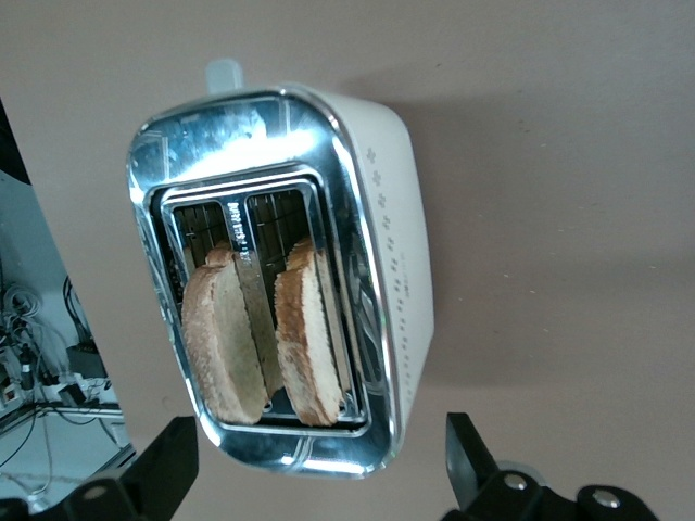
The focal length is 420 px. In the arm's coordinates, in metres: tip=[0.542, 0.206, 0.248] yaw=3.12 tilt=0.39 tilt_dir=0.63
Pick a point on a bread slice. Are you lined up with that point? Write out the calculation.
Bread slice: pixel (305, 353)
Going straight down, the gripper lands at: (377, 331)
Error right in the picture ≈ -0.026 m
Error up in the picture ≈ 0.003 m
Picture right, in the arm's axes = (cos(yaw), sin(yaw)) = (cos(3.12), sin(3.12)) = (-1.000, 0.022)
Picture up, in the arm's axes = (-sin(yaw), cos(yaw)) = (-0.022, -1.000)
Move = error right * picture right + error up * picture up = -0.026 * (-1.000, 0.022) + 0.003 * (-0.022, -1.000) = (0.026, -0.004) m
Goal = tip + move = (0.542, 0.206) + (0.026, -0.004) = (0.568, 0.202) m
Length of the move = sqrt(0.026^2 + (-0.004)^2) = 0.026 m
Lined up (within 0.02 m)? 0.026 >= 0.02, so no
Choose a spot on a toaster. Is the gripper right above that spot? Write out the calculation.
Toaster: pixel (258, 168)
Going straight down, the gripper lands at: (377, 331)
Error right in the picture ≈ -0.064 m
Error up in the picture ≈ 0.090 m
Picture right, in the arm's axes = (cos(yaw), sin(yaw)) = (cos(3.12), sin(3.12)) = (-1.000, 0.022)
Picture up, in the arm's axes = (-sin(yaw), cos(yaw)) = (-0.022, -1.000)
Move = error right * picture right + error up * picture up = -0.064 * (-1.000, 0.022) + 0.090 * (-0.022, -1.000) = (0.062, -0.091) m
Goal = tip + move = (0.542, 0.206) + (0.062, -0.091) = (0.604, 0.115) m
Length of the move = sqrt(0.062^2 + (-0.091)^2) = 0.110 m
Lined up (within 0.02 m)? 0.110 >= 0.02, so no
